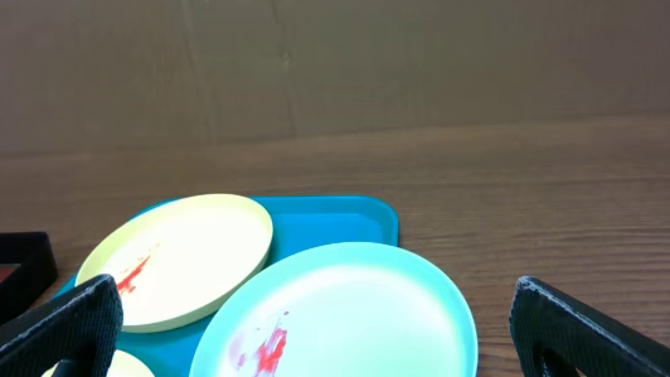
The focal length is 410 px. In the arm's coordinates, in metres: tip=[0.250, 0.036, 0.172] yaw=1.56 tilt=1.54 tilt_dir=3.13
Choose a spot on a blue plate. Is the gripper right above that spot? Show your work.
Blue plate: at (343, 308)
Going straight down, the gripper lands: below the picture
Gap right in the picture: about -0.004 m
Gap up in the picture: about 0.154 m
Picture right, in the arm's axes = (cos(yaw), sin(yaw)) = (cos(1.56), sin(1.56)) = (0.011, 1.000)
Picture up, in the arm's axes = (-sin(yaw), cos(yaw)) = (-1.000, 0.011)
Move = gap right * picture right + gap up * picture up = -0.004 * (0.011, 1.000) + 0.154 * (-1.000, 0.011) = (-0.154, -0.002) m
New position = tip + move = (0.250, 0.036) + (-0.154, -0.002) = (0.096, 0.034) m
Length of the move = sqrt((-0.154)^2 + (-0.002)^2) = 0.154 m
Lined up (within 0.02 m)? 0.154 >= 0.02, so no
